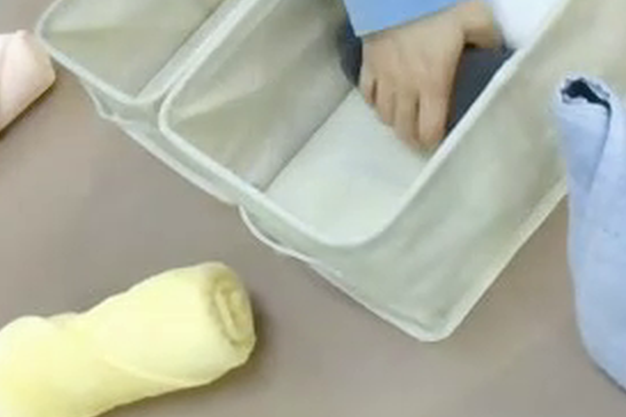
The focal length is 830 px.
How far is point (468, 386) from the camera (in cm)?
54.1
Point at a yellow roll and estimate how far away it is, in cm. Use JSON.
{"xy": [175, 333], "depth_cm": 56.5}
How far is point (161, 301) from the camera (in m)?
0.570
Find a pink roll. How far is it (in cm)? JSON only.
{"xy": [8, 74], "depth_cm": 81.5}
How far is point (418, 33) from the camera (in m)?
0.548
